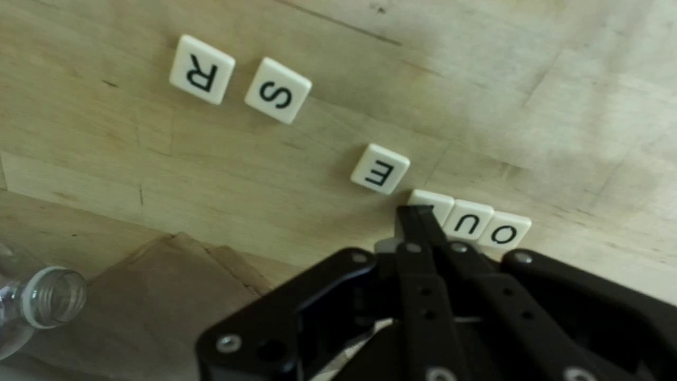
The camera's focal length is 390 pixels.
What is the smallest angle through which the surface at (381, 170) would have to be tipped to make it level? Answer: 1 deg
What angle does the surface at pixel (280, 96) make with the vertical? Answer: 89 deg
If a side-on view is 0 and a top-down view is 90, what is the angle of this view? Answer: 52 deg
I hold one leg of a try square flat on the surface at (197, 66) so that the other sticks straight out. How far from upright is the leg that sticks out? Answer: 3 deg
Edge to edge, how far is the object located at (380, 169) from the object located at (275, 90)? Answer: 32 mm
